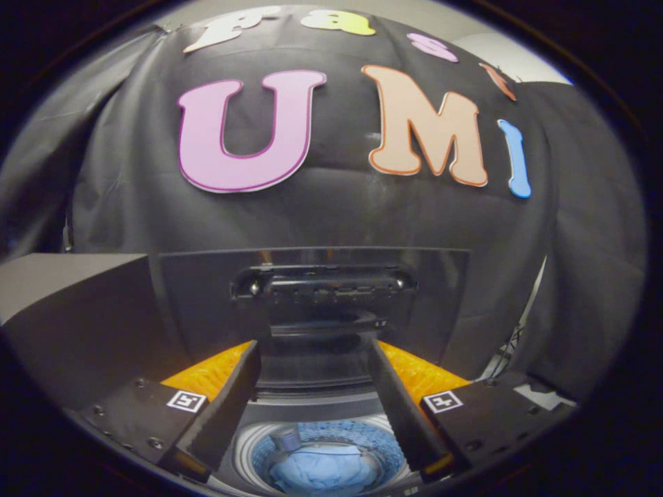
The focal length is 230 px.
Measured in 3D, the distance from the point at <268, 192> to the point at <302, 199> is 5.9 centimeters.
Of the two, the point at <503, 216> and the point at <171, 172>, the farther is the point at <503, 216>.
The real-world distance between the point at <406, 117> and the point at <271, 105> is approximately 24.1 centimeters.
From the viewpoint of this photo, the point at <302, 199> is 36.0 centimeters away.
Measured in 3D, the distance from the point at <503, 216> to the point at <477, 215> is 9.6 centimeters.
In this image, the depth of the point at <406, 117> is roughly 33.3 centimeters.
